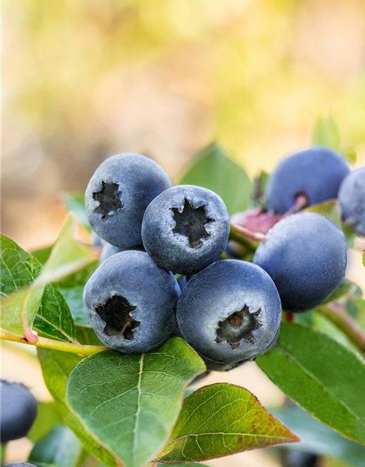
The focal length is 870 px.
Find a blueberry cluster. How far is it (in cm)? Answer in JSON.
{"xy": [191, 247], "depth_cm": 13.4}
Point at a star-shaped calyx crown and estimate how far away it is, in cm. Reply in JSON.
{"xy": [191, 222], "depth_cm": 13.6}
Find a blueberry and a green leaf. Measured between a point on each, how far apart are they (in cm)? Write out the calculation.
Blueberry: at (229, 312), depth ~ 13.1 cm
Green leaf: at (222, 425), depth ~ 13.7 cm
Gap in the image plane ~ 1.8 cm
Depth gap = 13.7 - 13.1 = 0.6 cm
Distance = sqrt(gap in the image plane**2 + depth gap**2) = sqrt(1.8**2 + 0.6**2) = 1.9 cm
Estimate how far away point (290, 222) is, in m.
0.151
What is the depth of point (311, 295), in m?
0.149
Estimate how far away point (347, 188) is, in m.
0.184
